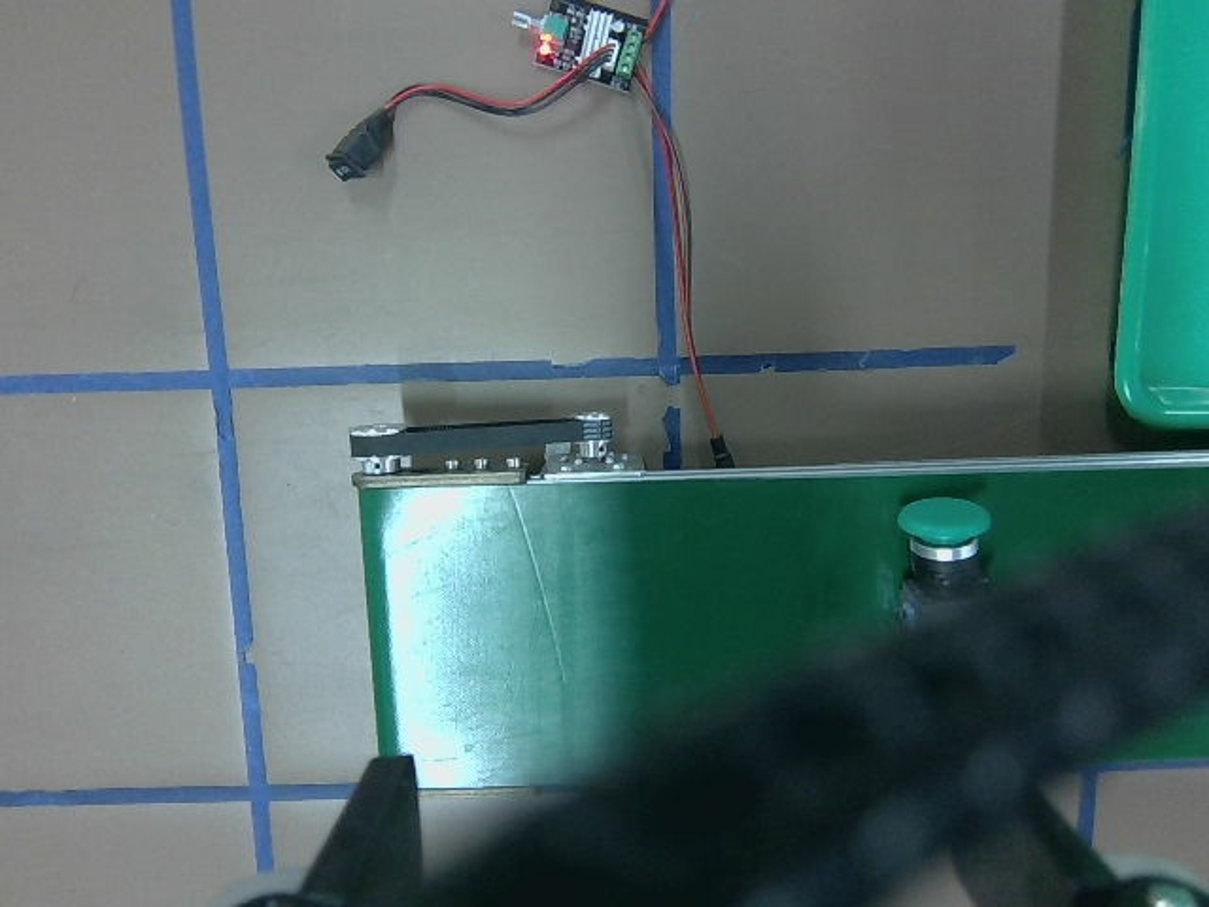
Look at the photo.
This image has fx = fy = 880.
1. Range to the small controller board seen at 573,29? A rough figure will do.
44cm
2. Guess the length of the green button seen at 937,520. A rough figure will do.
4cm
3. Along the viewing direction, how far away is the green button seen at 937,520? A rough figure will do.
39cm
